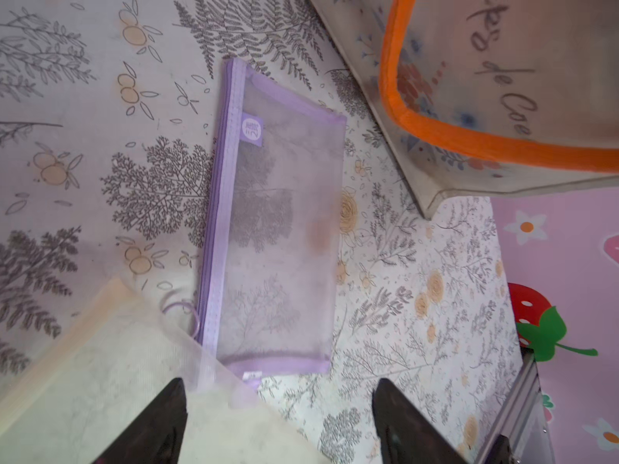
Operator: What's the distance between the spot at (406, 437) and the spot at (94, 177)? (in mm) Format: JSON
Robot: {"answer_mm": 177}
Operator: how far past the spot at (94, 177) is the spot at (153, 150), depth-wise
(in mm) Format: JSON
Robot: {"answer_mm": 21}
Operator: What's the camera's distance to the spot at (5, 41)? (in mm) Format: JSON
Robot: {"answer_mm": 117}
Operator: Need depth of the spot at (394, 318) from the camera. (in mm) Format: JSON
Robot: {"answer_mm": 290}
